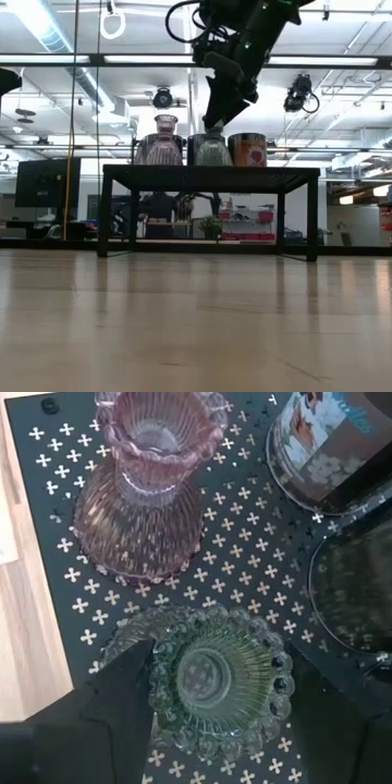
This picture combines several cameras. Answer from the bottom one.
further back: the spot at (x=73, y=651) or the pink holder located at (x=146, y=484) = The spot at (x=73, y=651).
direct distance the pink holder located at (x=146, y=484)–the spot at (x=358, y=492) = 123 mm.
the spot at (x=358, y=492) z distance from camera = 189 mm.
